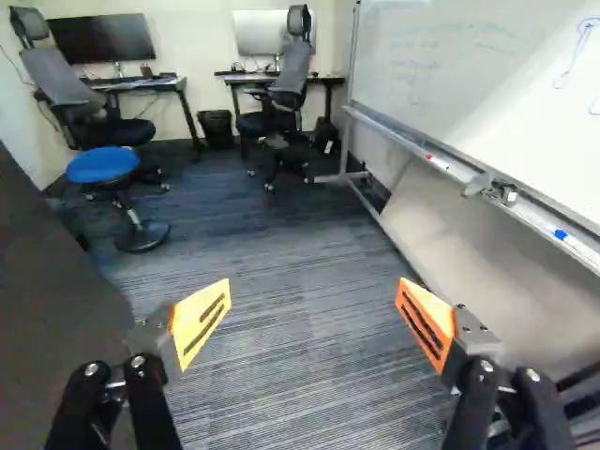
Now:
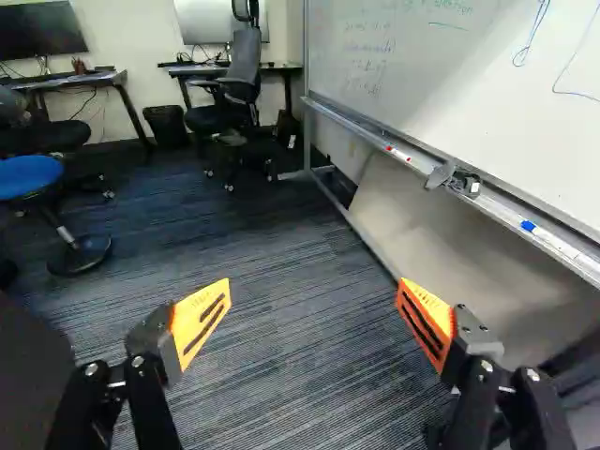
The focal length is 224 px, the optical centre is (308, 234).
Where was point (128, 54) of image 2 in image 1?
[190, 63]
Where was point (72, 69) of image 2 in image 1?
[140, 74]
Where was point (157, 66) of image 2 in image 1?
[214, 74]
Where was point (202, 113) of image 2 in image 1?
[250, 118]
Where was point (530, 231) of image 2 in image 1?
[562, 239]
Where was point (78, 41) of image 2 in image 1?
[147, 49]
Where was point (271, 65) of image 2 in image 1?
[315, 75]
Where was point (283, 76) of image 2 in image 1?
[325, 85]
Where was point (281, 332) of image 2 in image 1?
[312, 320]
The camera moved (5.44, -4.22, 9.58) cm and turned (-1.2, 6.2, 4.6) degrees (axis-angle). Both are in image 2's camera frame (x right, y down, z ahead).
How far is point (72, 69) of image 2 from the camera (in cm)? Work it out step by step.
Match in image 1: (140, 74)
Lens distortion: too large to triangulate
Estimated depth ≈ 200.3 cm
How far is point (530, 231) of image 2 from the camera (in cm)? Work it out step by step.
Match in image 1: (562, 239)
Lens distortion: too large to triangulate
Estimated depth ≈ 50.7 cm
